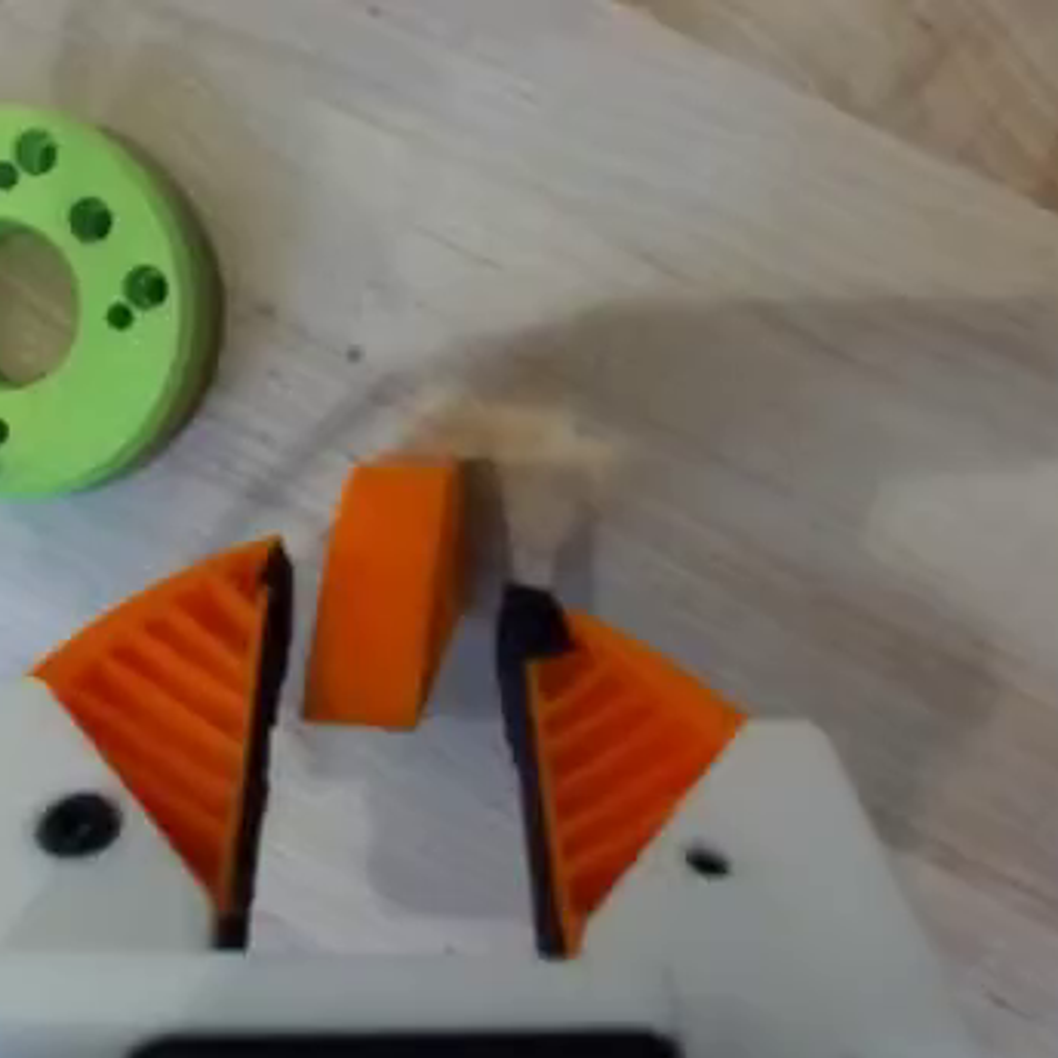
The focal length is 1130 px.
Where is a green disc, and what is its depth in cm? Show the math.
Pixel: (1, 170)
Endpoints: (21, 109), (21, 493)
Span in the image = 493 − 109 = 384 px
Real span ≈ 8.5 cm
Distance = focal length × real span ÷ span in the image = 1130 × 8.5 ÷ 384 = 25.0 cm
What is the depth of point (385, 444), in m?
0.26
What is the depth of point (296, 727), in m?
0.28
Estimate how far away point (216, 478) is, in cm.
27.0
